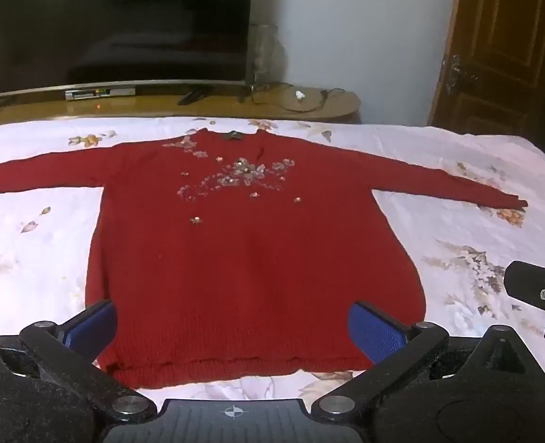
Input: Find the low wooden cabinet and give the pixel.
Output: (149, 108)
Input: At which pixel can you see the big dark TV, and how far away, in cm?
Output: (102, 2), 93.1 cm
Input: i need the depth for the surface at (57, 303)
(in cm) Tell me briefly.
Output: Estimated at 33.1 cm.
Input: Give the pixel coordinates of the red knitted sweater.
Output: (248, 251)
